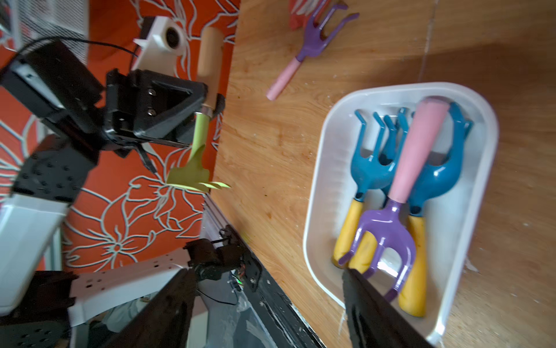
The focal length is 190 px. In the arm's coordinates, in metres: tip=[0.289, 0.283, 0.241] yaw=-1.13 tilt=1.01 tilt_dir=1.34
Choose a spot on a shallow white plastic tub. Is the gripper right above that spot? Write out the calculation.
Shallow white plastic tub: at (452, 210)
Spot straight below the gripper: (406, 231)
Offset right in the image: about 0.033 m
Offset up in the image: about 0.021 m
Image right, in the arm's axes = (cos(yaw), sin(yaw)) = (cos(-1.13), sin(-1.13)) = (0.427, -0.904)
Image up, in the arm's axes = (-sin(yaw), cos(yaw)) = (0.904, 0.427)
Move = offset right * image right + offset up * image up = 0.033 * (0.427, -0.904) + 0.021 * (0.904, 0.427) = (0.033, -0.021) m
Target = tip + move = (0.289, 0.283) + (0.033, -0.021) = (0.322, 0.262) m
Distance to move = sqrt(0.033^2 + (-0.021)^2) = 0.039 m
Lined up (within 0.02 m)? 0.039 >= 0.02, so no
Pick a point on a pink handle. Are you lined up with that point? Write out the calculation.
Pink handle: at (431, 110)
Spot straight below the gripper: (406, 231)
Offset right in the image: about 0.031 m
Offset up in the image: about 0.113 m
Image right, in the arm's axes = (cos(yaw), sin(yaw)) = (cos(-1.13), sin(-1.13)) = (0.427, -0.904)
Image up, in the arm's axes = (-sin(yaw), cos(yaw)) = (0.904, 0.427)
Move = offset right * image right + offset up * image up = 0.031 * (0.427, -0.904) + 0.113 * (0.904, 0.427) = (0.115, 0.020) m
Target = tip + move = (0.289, 0.283) + (0.115, 0.020) = (0.404, 0.303) m
Distance to move = sqrt(0.115^2 + 0.020^2) = 0.117 m
Lined up (within 0.02 m)? 0.117 >= 0.02, so no
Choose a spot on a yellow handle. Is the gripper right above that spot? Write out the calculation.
Yellow handle: at (348, 230)
Spot straight below the gripper: (406, 231)
Offset right in the image: about -0.076 m
Offset up in the image: about -0.012 m
Image right, in the arm's axes = (cos(yaw), sin(yaw)) = (cos(-1.13), sin(-1.13)) = (0.427, -0.904)
Image up, in the arm's axes = (-sin(yaw), cos(yaw)) = (0.904, 0.427)
Move = offset right * image right + offset up * image up = -0.076 * (0.427, -0.904) + (-0.012) * (0.904, 0.427) = (-0.043, 0.064) m
Target = tip + move = (0.289, 0.283) + (-0.043, 0.064) = (0.246, 0.347) m
Distance to move = sqrt((-0.043)^2 + 0.064^2) = 0.077 m
Lined up (within 0.02 m)? 0.077 >= 0.02, so no
